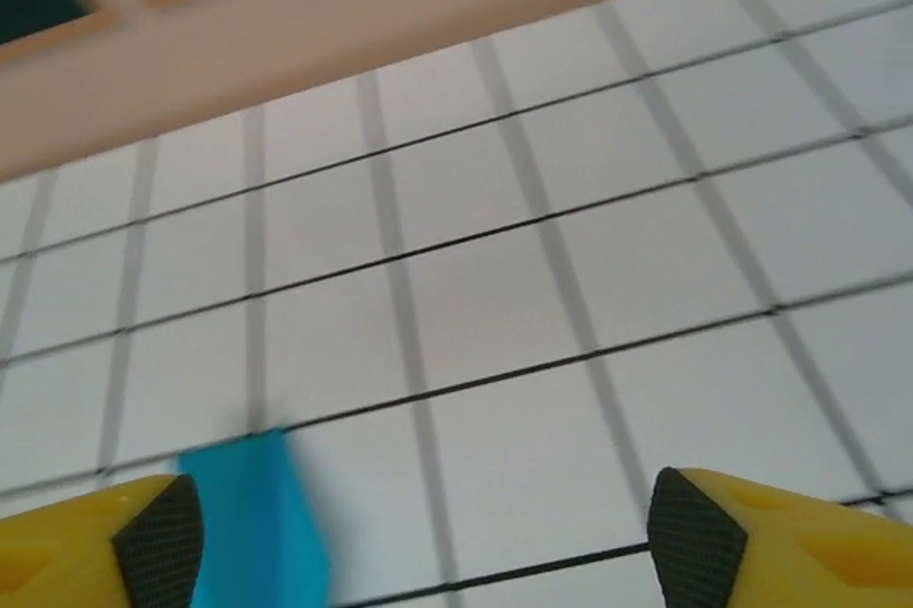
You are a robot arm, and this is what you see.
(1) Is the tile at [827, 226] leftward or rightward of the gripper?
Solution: right
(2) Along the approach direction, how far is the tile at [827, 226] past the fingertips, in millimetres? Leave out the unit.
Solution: 263
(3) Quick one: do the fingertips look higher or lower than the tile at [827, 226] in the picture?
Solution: lower
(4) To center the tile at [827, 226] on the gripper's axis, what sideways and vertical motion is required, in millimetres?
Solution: right 236 / down 60
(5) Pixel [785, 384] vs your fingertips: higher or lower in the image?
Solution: higher
